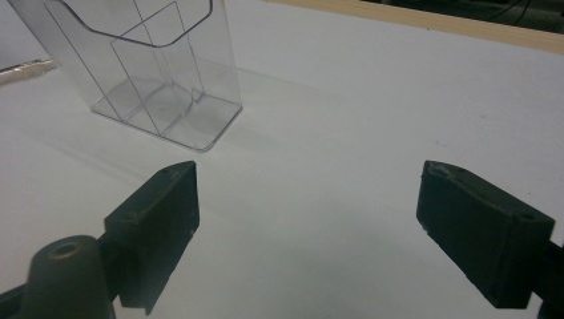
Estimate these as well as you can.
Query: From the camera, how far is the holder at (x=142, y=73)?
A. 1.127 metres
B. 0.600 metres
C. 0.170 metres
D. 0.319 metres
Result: C
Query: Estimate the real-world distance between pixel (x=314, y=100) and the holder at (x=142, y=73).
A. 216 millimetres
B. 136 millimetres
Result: B
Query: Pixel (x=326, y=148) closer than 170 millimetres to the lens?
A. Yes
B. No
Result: B
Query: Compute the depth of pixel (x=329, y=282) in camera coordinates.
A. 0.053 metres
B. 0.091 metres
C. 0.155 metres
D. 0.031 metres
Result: C
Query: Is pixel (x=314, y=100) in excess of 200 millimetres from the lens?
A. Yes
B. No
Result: A
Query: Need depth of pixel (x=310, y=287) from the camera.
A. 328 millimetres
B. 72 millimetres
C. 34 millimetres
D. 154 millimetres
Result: D
